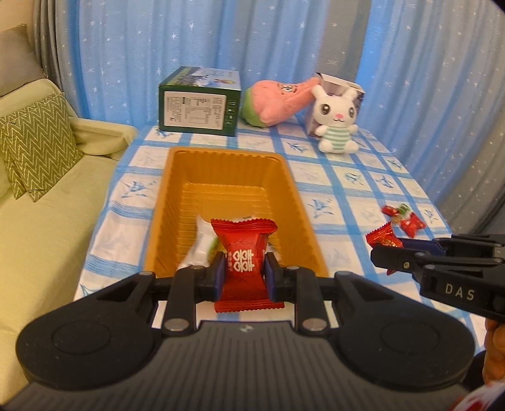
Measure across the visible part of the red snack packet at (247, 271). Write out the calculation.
Physical size ≈ 5.7 cm
Opposite edges: (245, 220), (249, 309)
Apparent size = √((249 − 245)² + (309 − 220)²) = 89 px
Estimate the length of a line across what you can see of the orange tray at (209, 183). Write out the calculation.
Physical size ≈ 21.5 cm
Opposite edges: (153, 212), (305, 211)
Apparent size = √((305 − 153)² + (212 − 211)²) = 152 px
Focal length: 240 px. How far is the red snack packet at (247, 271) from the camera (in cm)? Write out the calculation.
Depth = focal length × physical size ÷ apparent size = 240 × 5.7 ÷ 89 = 15.4 cm
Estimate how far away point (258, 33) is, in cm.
69.5
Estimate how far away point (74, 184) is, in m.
0.83
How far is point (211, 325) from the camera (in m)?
0.06
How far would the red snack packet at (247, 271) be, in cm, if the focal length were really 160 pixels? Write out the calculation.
Depth = focal length × physical size ÷ apparent size = 160 × 5.7 ÷ 89 = 10.2 cm
